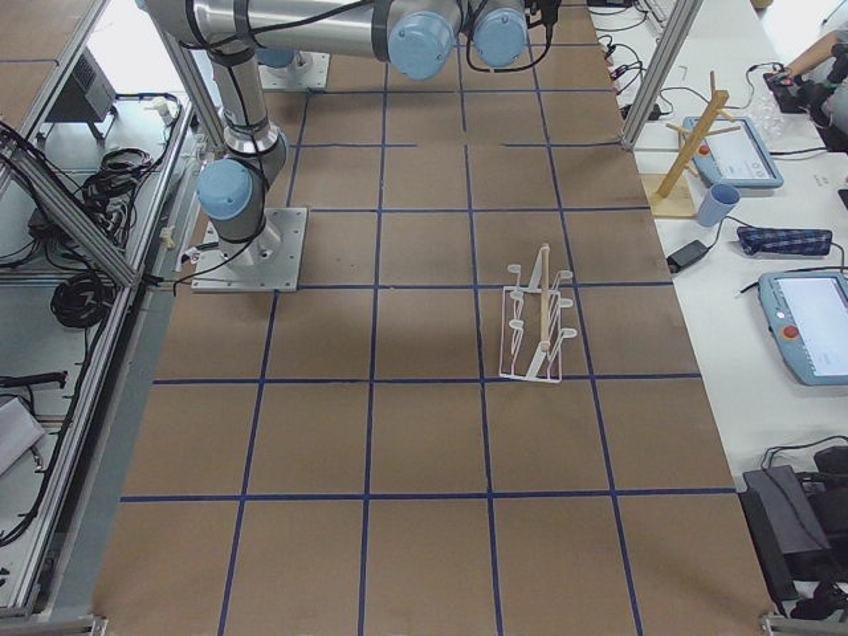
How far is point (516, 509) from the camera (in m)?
0.932
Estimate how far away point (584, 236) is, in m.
1.254
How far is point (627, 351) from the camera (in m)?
1.090
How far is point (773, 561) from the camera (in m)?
0.887
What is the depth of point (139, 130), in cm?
242.0
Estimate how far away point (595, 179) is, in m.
1.353
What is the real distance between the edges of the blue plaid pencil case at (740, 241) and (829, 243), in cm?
22.6
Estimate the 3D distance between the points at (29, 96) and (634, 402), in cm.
190.4
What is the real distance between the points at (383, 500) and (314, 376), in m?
0.300
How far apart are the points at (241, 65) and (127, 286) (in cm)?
140.6
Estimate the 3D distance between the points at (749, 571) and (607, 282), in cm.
63.2
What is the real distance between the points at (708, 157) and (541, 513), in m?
1.162
